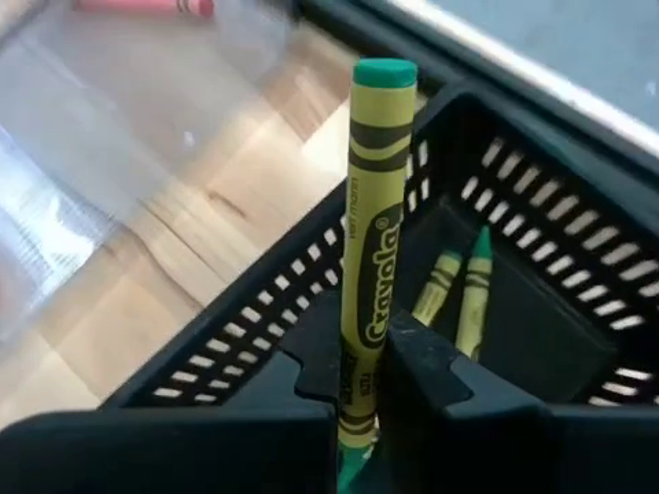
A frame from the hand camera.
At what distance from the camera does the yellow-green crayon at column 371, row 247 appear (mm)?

69

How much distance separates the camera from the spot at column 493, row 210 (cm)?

16.4

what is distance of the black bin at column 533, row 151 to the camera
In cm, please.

13.2

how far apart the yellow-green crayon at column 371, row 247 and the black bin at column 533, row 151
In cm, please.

8.7

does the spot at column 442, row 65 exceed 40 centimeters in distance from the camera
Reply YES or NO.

NO

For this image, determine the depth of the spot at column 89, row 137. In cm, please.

20.9

